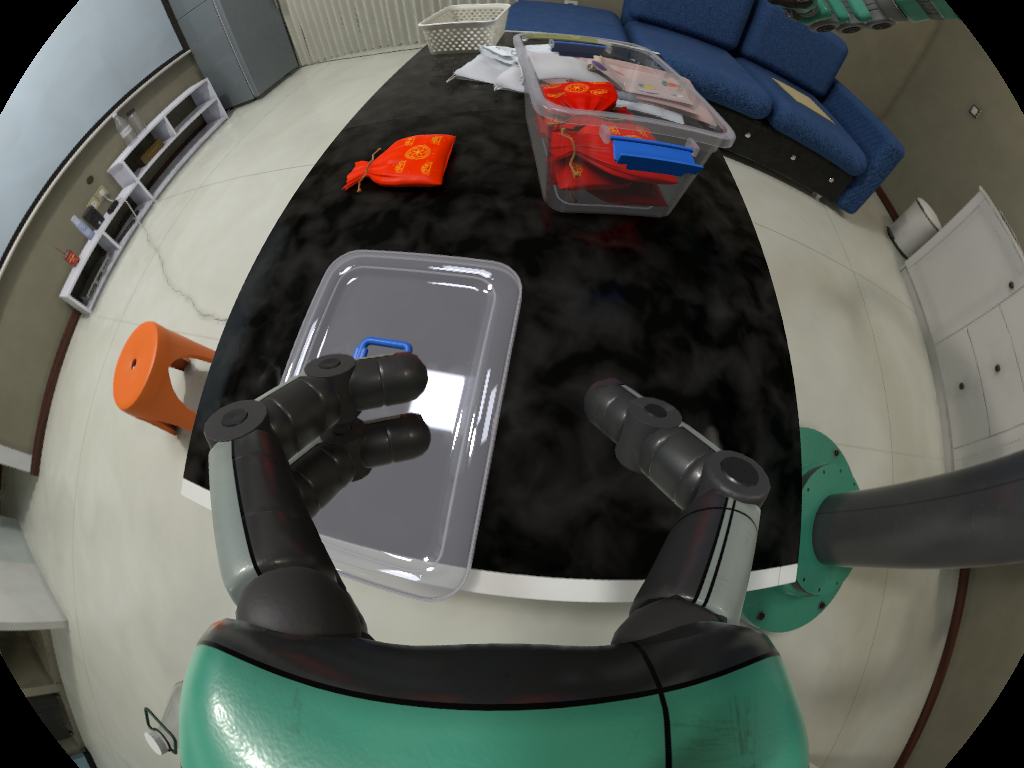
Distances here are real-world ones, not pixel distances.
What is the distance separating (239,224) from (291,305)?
3.715 feet

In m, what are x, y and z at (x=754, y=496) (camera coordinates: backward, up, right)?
(-0.068, -0.027, 0.059)

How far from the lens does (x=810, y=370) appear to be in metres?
0.789

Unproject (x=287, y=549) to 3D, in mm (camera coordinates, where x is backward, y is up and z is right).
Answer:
(-39, -24, -32)

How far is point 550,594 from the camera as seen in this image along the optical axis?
258 mm

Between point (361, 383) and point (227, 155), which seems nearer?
point (361, 383)

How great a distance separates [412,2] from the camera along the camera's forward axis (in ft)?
4.162

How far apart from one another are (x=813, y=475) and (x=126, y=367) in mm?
1650

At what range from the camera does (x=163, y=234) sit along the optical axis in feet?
3.258

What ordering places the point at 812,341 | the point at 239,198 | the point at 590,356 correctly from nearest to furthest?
the point at 590,356, the point at 812,341, the point at 239,198

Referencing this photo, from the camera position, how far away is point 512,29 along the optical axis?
0.785 m

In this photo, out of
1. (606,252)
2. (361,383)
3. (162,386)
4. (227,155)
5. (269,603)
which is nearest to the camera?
(269,603)

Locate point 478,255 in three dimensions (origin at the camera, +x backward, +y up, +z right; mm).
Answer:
(-367, 142, -37)

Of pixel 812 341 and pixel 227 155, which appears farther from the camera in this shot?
pixel 227 155

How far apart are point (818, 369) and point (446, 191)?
1131mm

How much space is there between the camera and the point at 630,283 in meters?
0.358

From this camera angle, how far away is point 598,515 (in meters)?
0.281

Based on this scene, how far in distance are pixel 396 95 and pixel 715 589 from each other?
0.836m

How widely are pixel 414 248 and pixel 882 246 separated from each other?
95.71 inches

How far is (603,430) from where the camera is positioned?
116 millimetres

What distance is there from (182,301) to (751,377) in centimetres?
159.6

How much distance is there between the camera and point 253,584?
32 mm

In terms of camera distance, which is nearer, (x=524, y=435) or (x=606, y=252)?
(x=524, y=435)
